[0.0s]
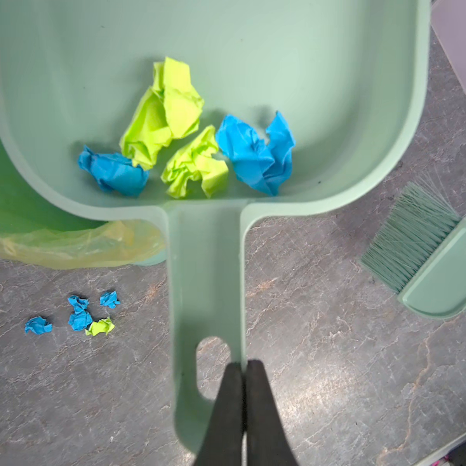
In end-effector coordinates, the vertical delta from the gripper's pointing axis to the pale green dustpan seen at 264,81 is 3.6 inches up.
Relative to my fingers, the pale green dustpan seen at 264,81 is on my right.
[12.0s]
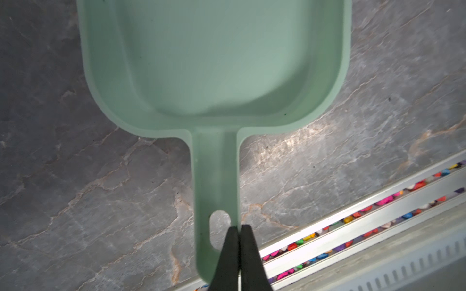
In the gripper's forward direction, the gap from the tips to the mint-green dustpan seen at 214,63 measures 2.9 inches.
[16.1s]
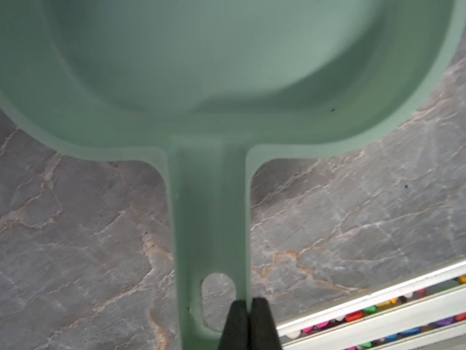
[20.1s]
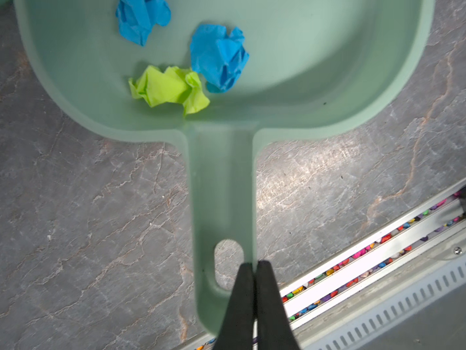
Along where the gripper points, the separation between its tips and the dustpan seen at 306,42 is 2.3 inches.
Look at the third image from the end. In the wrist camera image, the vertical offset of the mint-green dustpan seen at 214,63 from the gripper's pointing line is 3.3 inches up.
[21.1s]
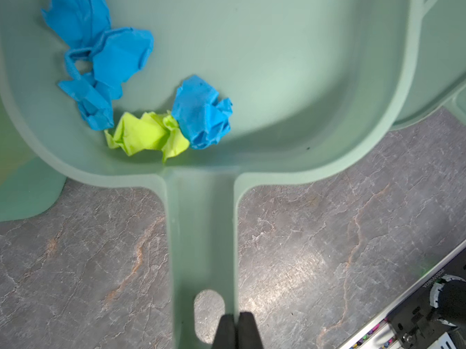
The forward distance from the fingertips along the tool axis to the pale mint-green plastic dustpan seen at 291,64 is 2.1 inches.
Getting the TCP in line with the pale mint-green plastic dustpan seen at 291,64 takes 1.1 inches to the right and 3.5 inches up.
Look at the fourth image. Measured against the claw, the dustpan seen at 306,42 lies right.
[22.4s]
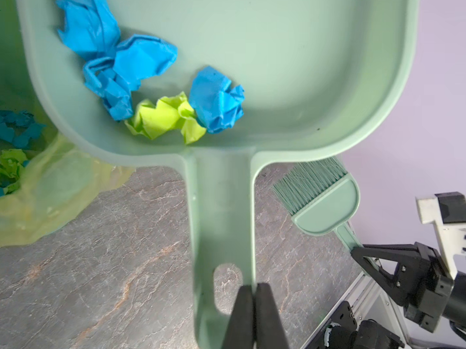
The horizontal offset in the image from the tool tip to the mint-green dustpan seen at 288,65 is 0.9 inches to the right.
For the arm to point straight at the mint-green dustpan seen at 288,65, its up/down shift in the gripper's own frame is 3.3 inches up.
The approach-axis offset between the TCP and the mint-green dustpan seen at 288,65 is 2.6 inches.
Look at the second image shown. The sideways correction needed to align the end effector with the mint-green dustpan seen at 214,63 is 0.6 inches to the left.
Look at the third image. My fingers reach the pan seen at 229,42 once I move 0.1 inches to the left, 3.3 inches up and 1.8 inches forward.
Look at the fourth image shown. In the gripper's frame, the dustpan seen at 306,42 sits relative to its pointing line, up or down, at 3.3 inches up.
